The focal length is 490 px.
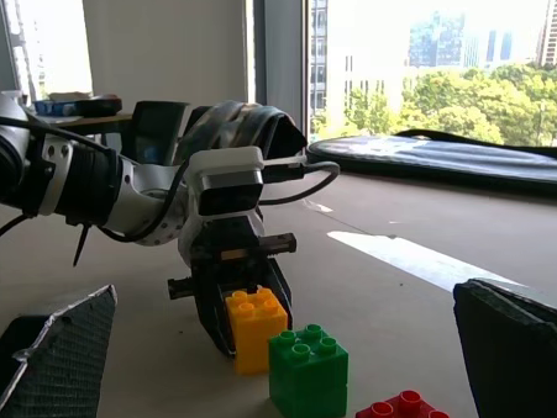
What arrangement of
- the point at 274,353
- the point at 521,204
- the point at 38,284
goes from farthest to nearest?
the point at 521,204
the point at 38,284
the point at 274,353

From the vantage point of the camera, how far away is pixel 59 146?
0.344 m

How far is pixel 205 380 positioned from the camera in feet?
0.917

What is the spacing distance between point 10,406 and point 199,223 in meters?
0.276

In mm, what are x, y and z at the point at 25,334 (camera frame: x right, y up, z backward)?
(-38, -19, -70)

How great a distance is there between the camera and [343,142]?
35.50 inches

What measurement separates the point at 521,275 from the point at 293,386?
0.270 meters

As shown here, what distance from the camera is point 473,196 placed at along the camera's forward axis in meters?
0.676

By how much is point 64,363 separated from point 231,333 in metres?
0.227

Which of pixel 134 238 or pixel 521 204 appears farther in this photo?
pixel 521 204

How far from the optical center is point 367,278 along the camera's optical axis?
41.5 centimetres

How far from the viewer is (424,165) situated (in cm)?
74.9

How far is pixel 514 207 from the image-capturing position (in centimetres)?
61.9

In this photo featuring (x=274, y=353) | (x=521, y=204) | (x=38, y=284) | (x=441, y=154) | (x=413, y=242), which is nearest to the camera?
(x=274, y=353)

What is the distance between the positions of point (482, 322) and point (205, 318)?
0.241 metres

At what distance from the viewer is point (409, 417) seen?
198mm

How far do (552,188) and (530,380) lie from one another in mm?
664

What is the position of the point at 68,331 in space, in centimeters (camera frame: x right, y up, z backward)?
(-3.4, -2.0, -7.5)

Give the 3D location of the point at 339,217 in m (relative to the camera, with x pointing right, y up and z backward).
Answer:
(0.070, -0.011, -0.582)

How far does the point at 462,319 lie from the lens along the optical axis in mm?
97

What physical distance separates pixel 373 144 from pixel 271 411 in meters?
0.682

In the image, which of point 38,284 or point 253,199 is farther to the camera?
point 38,284

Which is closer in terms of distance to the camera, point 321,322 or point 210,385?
point 210,385
